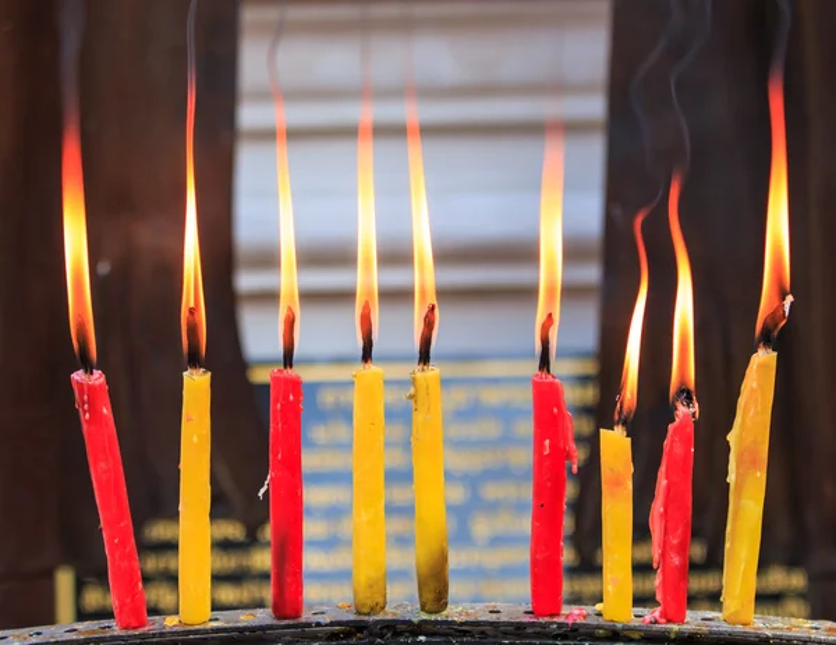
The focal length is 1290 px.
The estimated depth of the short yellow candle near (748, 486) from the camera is 38.9 centimetres.
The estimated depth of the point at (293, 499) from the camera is 39.3 centimetres.
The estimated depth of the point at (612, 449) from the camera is 38.8 centimetres.
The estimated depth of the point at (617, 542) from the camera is 39.3 centimetres.
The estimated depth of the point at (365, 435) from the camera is 38.9 centimetres.
